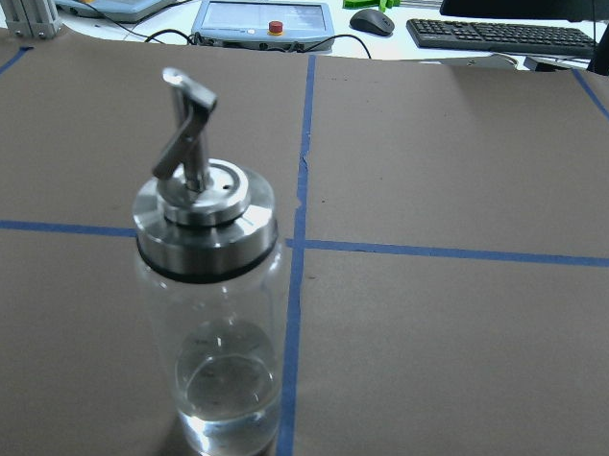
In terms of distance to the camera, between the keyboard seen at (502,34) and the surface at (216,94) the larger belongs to the keyboard seen at (502,34).
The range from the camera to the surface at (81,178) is 426 mm.
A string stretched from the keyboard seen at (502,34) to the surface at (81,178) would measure 996 mm.
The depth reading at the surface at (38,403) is 270 mm.
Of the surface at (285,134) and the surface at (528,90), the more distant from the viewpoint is the surface at (528,90).
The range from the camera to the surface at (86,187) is 416 mm.
